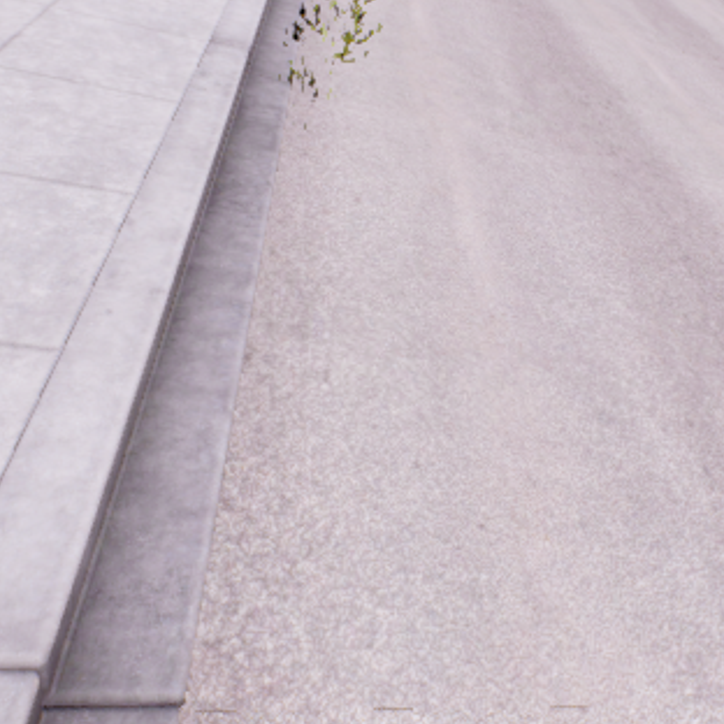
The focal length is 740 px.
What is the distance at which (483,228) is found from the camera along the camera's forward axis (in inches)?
218

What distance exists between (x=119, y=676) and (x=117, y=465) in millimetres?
805

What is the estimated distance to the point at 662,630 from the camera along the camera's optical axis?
3189mm

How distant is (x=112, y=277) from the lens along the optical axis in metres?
3.85

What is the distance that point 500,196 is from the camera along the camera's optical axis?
6013 millimetres

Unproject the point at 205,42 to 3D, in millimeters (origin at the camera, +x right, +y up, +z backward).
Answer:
(-1316, 2788, -6482)

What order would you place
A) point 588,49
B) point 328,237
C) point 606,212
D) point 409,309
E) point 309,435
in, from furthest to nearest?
point 588,49, point 606,212, point 328,237, point 409,309, point 309,435

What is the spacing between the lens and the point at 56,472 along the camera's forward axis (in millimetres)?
2972

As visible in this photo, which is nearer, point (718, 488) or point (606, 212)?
point (718, 488)

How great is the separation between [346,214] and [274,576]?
2.89 metres

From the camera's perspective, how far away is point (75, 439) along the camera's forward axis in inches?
122

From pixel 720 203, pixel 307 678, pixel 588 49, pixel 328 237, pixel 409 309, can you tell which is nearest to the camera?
pixel 307 678

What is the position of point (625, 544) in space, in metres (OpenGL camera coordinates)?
(1.27, -0.86, -3.50)

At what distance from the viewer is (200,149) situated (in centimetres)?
499

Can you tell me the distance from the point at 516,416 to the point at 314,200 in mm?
2293

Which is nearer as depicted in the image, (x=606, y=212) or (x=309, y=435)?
(x=309, y=435)

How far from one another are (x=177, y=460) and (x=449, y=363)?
63.0 inches

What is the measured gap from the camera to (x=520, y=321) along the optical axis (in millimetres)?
4710

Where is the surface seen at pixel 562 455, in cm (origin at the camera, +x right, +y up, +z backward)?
(108, -49, -387)

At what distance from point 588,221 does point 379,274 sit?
2235mm

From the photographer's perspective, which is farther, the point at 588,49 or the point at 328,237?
the point at 588,49

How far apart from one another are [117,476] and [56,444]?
288 millimetres

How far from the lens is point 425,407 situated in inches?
156
